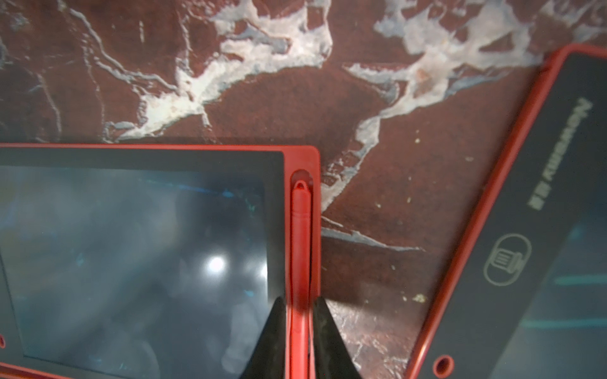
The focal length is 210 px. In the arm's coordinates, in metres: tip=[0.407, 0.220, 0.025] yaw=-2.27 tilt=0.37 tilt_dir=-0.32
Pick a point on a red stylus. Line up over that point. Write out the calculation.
Red stylus: pixel (301, 249)
Spot straight below the gripper: (300, 305)
Offset right in the image ≈ -0.001 m
Offset up in the image ≈ 0.026 m
Image right, in the arm's axes = (cos(yaw), sin(yaw)) = (cos(-2.27), sin(-2.27)) = (-0.644, -0.765)
Image up, in the arm's axes = (-sin(yaw), cos(yaw)) = (0.765, -0.644)
Move = offset right × image right + offset up × image up = -0.001 × (-0.644, -0.765) + 0.026 × (0.765, -0.644) = (0.021, -0.016) m
Goal = tip + move = (0.407, 0.220) + (0.021, -0.016) = (0.428, 0.204) m
Distance to move = √(0.021² + (-0.016)²) = 0.026 m
Lined up already (within 0.02 m)? 0.026 ≥ 0.02, so no
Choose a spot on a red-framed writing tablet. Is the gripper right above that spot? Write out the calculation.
Red-framed writing tablet: pixel (131, 246)
Spot straight below the gripper: (300, 305)
Offset right in the image ≈ -0.092 m
Offset up in the image ≈ 0.018 m
Image right, in the arm's axes = (cos(yaw), sin(yaw)) = (cos(-2.27), sin(-2.27)) = (-0.644, -0.765)
Image up, in the arm's axes = (-sin(yaw), cos(yaw)) = (0.765, -0.644)
Move = offset right × image right + offset up × image up = -0.092 × (-0.644, -0.765) + 0.018 × (0.765, -0.644) = (0.073, 0.059) m
Goal = tip + move = (0.407, 0.220) + (0.073, 0.059) = (0.480, 0.279) m
Distance to move = √(0.073² + 0.059²) = 0.094 m
Lined up (within 0.02 m)? 0.094 ≥ 0.02, so no
